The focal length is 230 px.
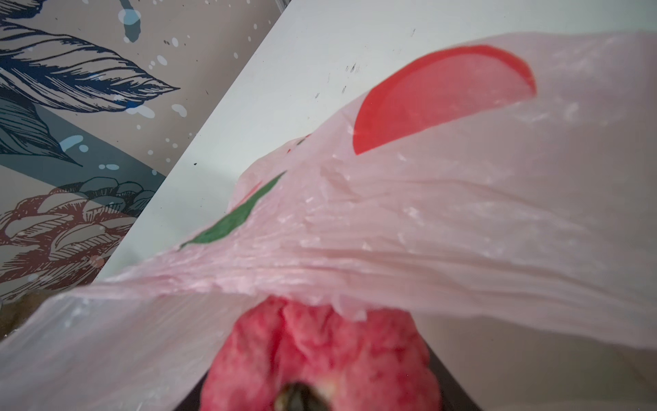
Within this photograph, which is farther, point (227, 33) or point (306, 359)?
point (227, 33)

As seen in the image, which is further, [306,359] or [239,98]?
[239,98]

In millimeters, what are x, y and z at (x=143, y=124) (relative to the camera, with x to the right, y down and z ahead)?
(-318, -126, 397)

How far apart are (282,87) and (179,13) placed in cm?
22.5

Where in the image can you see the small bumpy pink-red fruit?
[320,355]

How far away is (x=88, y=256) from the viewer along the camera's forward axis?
1.267 feet

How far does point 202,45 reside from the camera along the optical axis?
0.437m

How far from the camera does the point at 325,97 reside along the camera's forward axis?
323 millimetres

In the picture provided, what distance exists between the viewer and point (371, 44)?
1.092 ft

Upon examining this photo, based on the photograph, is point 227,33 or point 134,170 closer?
point 134,170

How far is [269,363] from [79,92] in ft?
1.541

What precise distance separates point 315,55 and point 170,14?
25.5cm

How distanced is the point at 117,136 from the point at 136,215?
133 millimetres

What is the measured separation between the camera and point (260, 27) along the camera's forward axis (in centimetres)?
51.9

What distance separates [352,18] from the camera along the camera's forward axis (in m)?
0.377

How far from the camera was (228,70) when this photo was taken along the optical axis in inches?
19.31

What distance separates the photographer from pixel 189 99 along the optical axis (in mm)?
444

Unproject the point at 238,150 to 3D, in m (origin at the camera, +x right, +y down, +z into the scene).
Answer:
(-0.132, -0.071, 0.343)
